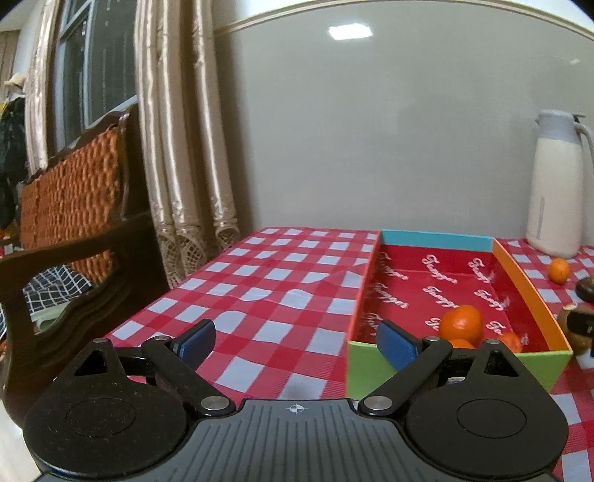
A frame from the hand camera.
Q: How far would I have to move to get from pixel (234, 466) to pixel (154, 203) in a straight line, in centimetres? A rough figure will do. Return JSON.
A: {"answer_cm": 65}
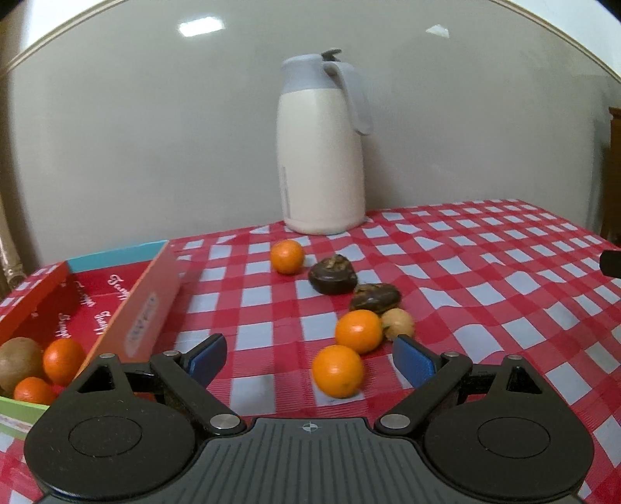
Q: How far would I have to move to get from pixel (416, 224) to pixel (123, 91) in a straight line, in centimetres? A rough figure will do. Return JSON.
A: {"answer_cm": 58}
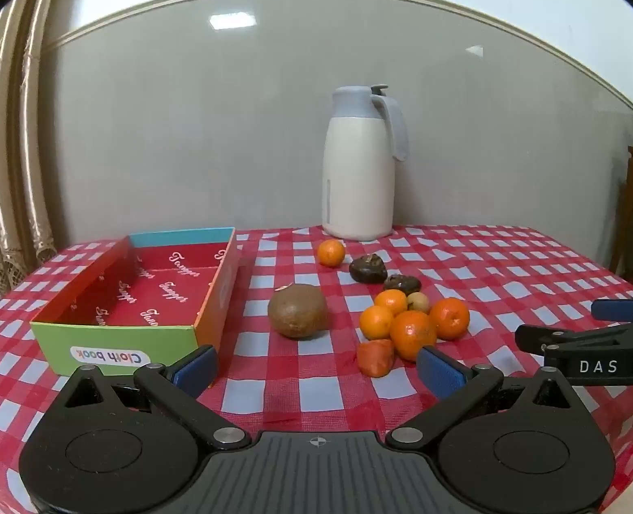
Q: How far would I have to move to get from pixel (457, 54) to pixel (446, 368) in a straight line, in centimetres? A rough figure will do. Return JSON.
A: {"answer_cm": 71}
